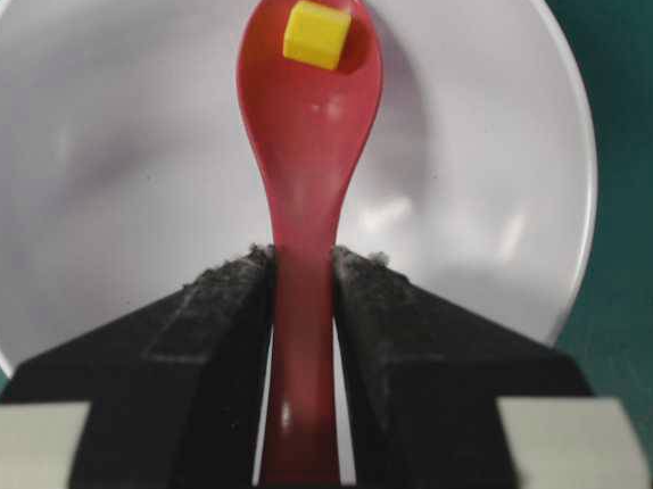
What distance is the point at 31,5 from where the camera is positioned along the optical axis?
18.7 centimetres

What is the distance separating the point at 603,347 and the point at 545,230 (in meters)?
0.073

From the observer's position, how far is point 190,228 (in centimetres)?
23.2

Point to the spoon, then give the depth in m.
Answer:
[306,177], 0.177 m

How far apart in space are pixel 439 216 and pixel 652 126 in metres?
0.076

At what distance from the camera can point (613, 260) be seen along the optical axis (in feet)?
0.774

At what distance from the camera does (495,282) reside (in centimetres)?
19.6

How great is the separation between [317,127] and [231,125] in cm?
5.8

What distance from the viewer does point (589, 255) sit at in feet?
0.782

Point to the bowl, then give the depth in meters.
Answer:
(94, 165), 0.221 meters

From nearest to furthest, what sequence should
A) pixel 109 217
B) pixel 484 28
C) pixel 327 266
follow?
pixel 327 266 → pixel 484 28 → pixel 109 217

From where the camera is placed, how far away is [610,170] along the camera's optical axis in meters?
0.236

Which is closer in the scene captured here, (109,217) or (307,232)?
(307,232)

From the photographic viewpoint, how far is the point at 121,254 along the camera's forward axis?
22.5 cm

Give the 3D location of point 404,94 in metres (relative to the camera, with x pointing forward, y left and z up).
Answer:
(0.220, -0.023, 0.044)

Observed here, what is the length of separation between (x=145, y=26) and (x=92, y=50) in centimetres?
1.7

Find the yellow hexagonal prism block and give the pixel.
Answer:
(317, 36)

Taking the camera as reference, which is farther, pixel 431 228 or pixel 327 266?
pixel 431 228

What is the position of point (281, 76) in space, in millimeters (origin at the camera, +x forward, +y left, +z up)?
(185, 11, 42)

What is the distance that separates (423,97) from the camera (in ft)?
0.716
